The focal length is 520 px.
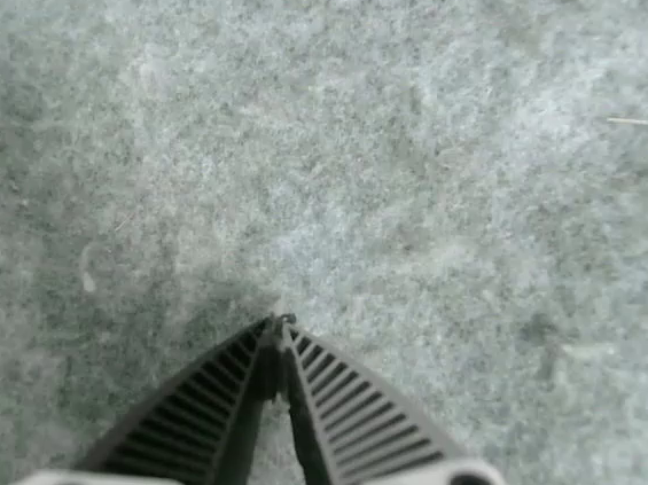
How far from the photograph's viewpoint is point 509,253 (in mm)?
129

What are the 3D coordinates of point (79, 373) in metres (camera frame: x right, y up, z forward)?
(-0.066, -0.035, 0.138)

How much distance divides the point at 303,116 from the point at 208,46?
0.107 feet

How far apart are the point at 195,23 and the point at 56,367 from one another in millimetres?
101

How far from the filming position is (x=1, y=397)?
0.461 feet

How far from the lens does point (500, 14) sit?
5.27 inches

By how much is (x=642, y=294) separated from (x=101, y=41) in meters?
0.154

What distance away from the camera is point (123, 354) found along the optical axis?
0.450 ft

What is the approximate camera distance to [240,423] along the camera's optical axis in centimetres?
9.6

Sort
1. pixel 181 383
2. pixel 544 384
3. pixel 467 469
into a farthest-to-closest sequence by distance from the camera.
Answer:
pixel 544 384
pixel 181 383
pixel 467 469

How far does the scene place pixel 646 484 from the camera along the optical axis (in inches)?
4.79

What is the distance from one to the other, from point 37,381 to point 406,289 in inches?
4.05

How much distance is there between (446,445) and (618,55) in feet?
0.346

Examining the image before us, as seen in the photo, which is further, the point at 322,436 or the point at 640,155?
the point at 640,155

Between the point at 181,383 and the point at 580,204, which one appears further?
the point at 580,204

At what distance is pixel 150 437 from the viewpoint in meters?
0.085

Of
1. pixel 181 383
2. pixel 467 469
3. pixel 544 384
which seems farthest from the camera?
pixel 544 384

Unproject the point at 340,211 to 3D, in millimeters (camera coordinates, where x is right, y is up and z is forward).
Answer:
(4, 8, 134)

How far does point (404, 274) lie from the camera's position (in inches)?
5.15

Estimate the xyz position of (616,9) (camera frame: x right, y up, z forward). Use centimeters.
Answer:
(7.2, 5.8, 13.1)

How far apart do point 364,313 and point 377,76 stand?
6.1 cm

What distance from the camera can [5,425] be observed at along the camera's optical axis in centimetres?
14.0

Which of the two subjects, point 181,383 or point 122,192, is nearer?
point 181,383
